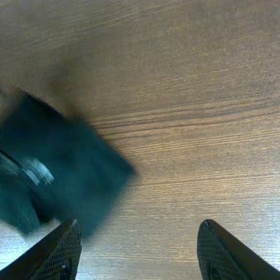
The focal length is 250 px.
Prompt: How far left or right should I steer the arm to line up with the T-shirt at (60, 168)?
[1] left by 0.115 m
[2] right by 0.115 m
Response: 1

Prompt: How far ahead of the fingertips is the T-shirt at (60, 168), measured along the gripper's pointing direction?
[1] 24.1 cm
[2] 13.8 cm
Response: 1

